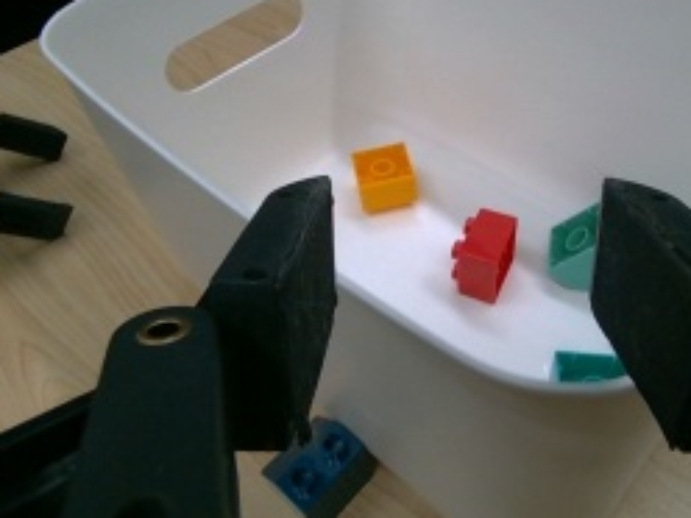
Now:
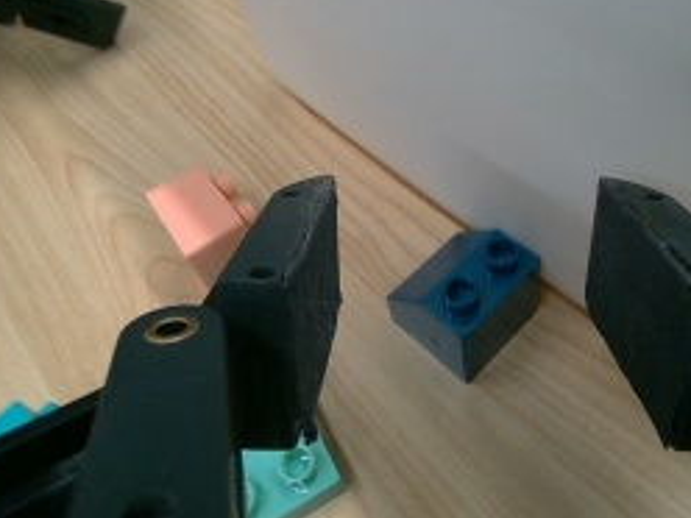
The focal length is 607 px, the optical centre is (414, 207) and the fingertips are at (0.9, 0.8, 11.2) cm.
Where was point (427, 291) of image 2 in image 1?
[280, 475]
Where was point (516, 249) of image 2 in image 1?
[343, 438]
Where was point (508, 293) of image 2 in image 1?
[340, 473]
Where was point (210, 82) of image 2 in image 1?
[141, 271]
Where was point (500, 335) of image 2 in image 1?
[342, 498]
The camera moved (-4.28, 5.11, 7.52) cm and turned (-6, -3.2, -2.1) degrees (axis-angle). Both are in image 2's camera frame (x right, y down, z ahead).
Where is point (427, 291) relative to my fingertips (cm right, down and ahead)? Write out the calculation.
Same point in image 1: (280, 475)
Lens distortion: small
Corrected for the turn = (280, 475) rotated by (6, 3.2, 2.1) degrees = (312, 396)
Disparity in x = 312 - 427 = -115 px
Pixels from centre = 312 - 414 = -102 px
Depth = (focal length × move right - pixels from centre × move ahead) / disparity = (607 × (-4.28) - (-102) × 7.52) / (-115) = (-2597.96 - (-767.04)) / (-115) = -1830.92 / (-115) = 15.9 cm
Right of the camera = (x - centre x) × depth / focal length = (427 - 414) × 15.9 / 607 = 0.3 cm
Down from the camera = (y - centre y) × depth / focal length = (291 - 207) × 15.9 / 607 = 2.2 cm
From the fingertips = (right, down, depth) - fingertips = (0.3, 2.2, 15.9) - (0.9, 0.8, 11.2) = (-0.6, 1.4, 4.7) cm
Between the fingers? no
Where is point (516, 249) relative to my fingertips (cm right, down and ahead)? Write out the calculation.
Same point in image 1: (343, 438)
Lens distortion: small
Corrected for the turn = (343, 438) rotated by (6, 3.2, 2.1) degrees = (372, 365)
Disparity in x = 372 - 516 = -144 px
Pixels from centre = 372 - 414 = -42 px
Depth = (focal length × move right - pixels from centre × move ahead) / disparity = (607 × (-4.28) - (-42) × 7.52) / (-144) = (-2597.96 - (-315.84)) / (-144) = -2282.12 / (-144) = 15.8 cm
Right of the camera = (x - centre x) × depth / focal length = (516 - 414) × 15.8 / 607 = 2.7 cm
Down from the camera = (y - centre y) × depth / focal length = (249 - 207) × 15.8 / 607 = 1.1 cm
From the fingertips = (right, down, depth) - fingertips = (2.7, 1.1, 15.8) - (0.9, 0.8, 11.2) = (1.8, 0.3, 4.6) cm
Between the fingers? no
